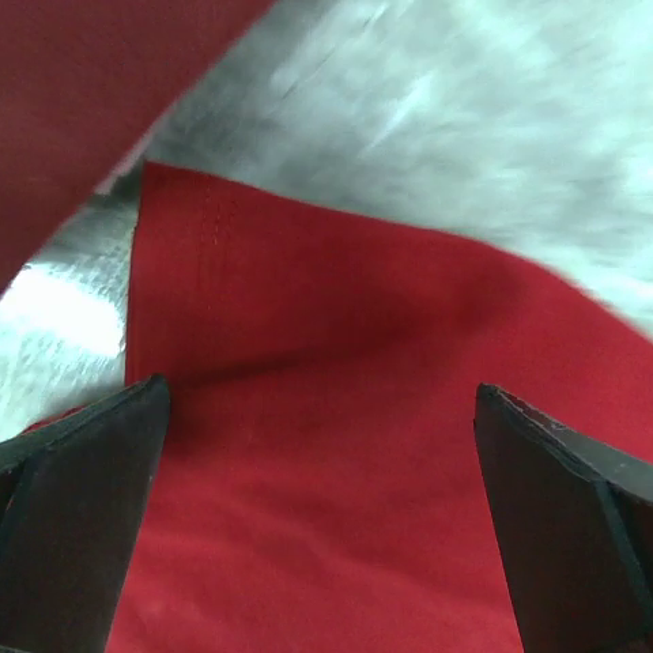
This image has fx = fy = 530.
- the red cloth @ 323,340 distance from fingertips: 0.8 inches
